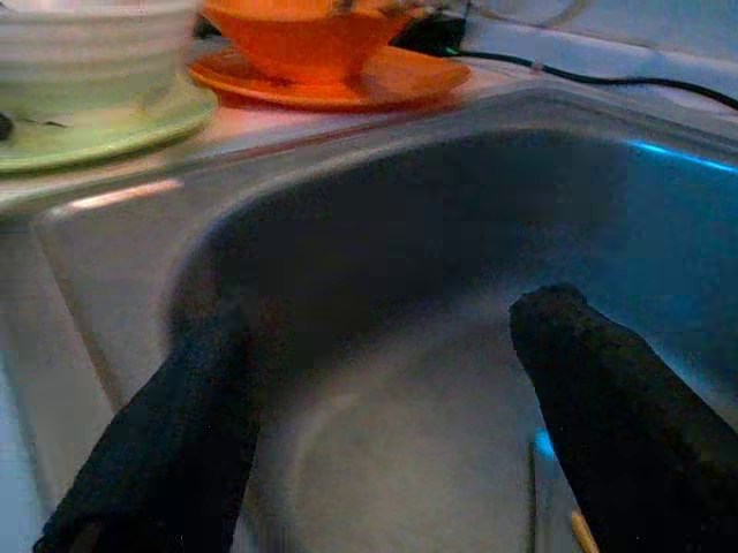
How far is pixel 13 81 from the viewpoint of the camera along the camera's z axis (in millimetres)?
232

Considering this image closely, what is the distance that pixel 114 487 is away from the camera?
0.06m

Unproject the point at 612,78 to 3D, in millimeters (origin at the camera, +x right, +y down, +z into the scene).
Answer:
(223, -172, 420)

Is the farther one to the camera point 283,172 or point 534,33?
point 534,33

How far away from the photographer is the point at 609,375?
0.230 feet

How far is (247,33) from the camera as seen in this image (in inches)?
13.06

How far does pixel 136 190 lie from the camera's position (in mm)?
222

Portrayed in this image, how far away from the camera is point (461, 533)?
0.964 ft

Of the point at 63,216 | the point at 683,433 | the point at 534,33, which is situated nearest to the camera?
the point at 683,433

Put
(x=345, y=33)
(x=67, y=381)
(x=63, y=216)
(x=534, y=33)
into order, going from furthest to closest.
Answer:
(x=534, y=33) > (x=345, y=33) > (x=63, y=216) > (x=67, y=381)

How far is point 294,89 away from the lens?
36.1cm

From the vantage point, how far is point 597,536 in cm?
7.2

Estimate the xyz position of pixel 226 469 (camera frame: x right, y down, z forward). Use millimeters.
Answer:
(-23, 32, 72)

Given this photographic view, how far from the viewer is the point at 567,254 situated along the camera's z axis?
1.265 feet

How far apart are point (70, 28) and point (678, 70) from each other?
1.434 feet

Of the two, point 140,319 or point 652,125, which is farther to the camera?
point 652,125

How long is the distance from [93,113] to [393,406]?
0.923 ft

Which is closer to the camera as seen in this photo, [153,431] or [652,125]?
[153,431]

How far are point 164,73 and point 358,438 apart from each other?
27.7 centimetres

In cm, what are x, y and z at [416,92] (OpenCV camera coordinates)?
(3.6, -13.3, 35.1)

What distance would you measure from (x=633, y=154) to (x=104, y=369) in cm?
35.7

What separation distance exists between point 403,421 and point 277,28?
0.981 ft

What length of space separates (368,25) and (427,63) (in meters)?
0.09
